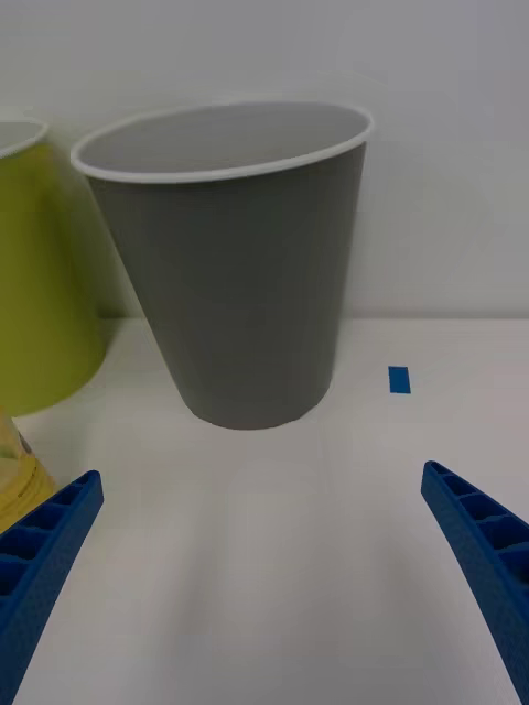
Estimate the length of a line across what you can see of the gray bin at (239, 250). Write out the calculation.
Physical span: about 28.2 cm
Edges: (221, 106), (221, 425)
Span in pixels = 425 - 106 = 319 px
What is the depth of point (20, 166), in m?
0.32
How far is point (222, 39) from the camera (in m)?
0.35
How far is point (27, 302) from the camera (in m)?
0.36
